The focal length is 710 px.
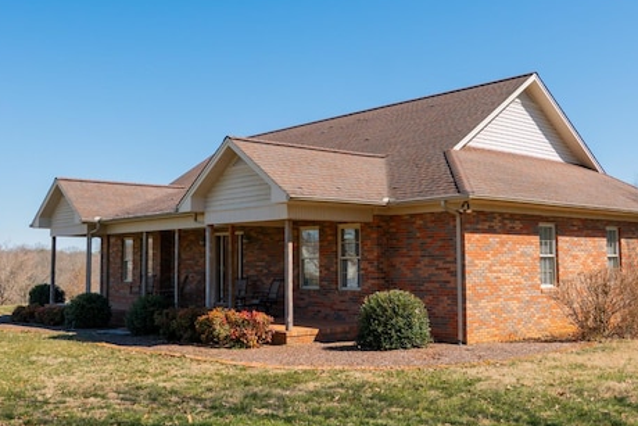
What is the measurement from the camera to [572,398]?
9262 millimetres

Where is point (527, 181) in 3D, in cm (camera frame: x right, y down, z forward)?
(516, -79, 1768)

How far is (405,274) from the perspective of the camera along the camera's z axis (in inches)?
652

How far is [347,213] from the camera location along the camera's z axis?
16248 millimetres

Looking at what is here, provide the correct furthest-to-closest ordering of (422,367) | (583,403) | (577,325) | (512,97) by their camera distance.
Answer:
1. (512,97)
2. (577,325)
3. (422,367)
4. (583,403)

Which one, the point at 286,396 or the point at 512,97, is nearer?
the point at 286,396

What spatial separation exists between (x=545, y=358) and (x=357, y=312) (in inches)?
214

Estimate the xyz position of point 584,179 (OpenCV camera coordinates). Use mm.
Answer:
(7643, -961, 20587)

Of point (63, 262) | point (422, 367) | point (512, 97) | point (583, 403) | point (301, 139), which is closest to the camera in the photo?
point (583, 403)

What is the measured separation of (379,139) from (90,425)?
1439cm

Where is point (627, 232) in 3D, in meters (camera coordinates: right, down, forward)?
(8.68, 0.54, 20.17)

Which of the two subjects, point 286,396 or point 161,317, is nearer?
point 286,396

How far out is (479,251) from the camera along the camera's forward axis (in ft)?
51.6

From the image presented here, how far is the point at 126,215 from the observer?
22.2 metres

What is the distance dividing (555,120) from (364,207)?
8.12m

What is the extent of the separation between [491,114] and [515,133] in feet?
4.30

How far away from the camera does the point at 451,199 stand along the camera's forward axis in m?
15.0

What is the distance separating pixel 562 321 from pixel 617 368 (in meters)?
6.22

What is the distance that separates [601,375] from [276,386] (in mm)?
4895

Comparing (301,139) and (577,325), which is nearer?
(577,325)

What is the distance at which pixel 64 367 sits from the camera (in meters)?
12.7

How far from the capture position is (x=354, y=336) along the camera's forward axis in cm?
1638

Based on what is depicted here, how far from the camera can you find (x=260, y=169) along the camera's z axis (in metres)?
15.3
